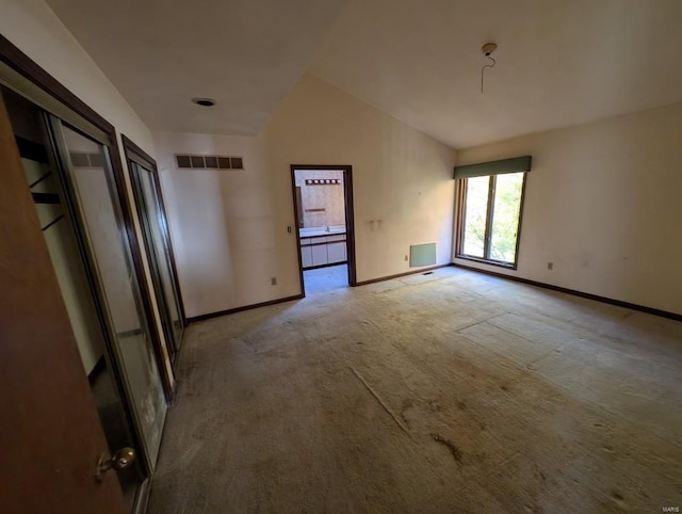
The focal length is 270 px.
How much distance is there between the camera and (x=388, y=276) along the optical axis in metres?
4.73

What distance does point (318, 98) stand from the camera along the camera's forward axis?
3.63m

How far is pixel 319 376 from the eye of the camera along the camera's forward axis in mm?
2268

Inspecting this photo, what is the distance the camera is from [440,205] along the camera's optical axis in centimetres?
503

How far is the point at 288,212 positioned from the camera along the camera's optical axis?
369cm

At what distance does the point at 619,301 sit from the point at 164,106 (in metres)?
5.29

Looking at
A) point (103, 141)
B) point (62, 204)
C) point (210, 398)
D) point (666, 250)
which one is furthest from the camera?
point (666, 250)

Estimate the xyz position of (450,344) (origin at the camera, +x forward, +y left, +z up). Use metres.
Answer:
(2.63, -1.07, -0.86)

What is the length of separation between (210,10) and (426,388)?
2607 millimetres

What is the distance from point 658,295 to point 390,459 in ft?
11.9

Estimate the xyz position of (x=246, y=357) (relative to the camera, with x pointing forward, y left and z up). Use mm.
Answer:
(2592, 912, -974)

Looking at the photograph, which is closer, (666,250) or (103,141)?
(103,141)

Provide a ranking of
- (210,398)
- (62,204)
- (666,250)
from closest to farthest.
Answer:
(62,204) → (210,398) → (666,250)

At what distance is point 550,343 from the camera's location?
2580 millimetres

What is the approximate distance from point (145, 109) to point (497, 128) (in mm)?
4192

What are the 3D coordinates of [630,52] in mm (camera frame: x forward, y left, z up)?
(2180, -2354, 1660)

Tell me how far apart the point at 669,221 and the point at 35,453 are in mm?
4728

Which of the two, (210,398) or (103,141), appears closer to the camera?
(103,141)

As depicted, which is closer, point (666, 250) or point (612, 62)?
point (612, 62)

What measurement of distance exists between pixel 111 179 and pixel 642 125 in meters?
4.90

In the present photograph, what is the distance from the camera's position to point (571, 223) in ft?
11.8

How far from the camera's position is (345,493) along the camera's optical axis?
4.53 ft

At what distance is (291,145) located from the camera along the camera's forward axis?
3.58 meters
